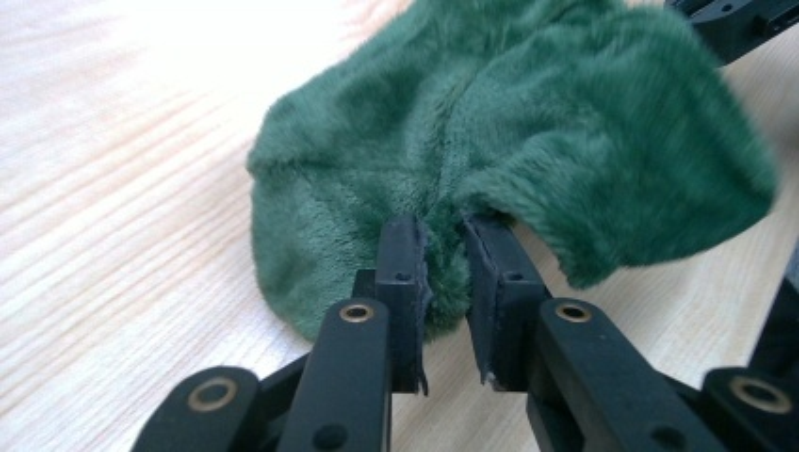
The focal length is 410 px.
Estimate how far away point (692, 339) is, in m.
0.17
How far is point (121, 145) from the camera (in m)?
0.19
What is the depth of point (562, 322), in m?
0.07
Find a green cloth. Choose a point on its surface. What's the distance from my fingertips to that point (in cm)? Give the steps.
Where the fingertips would meet: pixel (434, 253), depth ~ 11.4 cm
Green cloth: pixel (539, 110), depth ~ 10.3 cm
Forward = object depth - fingertip depth = 10.3 - 11.4 = -1.1 cm
Right of the fingertips ~ 2.6 cm
Down from the fingertips ~ -3.7 cm
Distance = sqrt(forward**2 + right**2 + down**2) = sqrt((-1.1)**2 + 2.6**2 + (-3.7)**2) = 4.7 cm
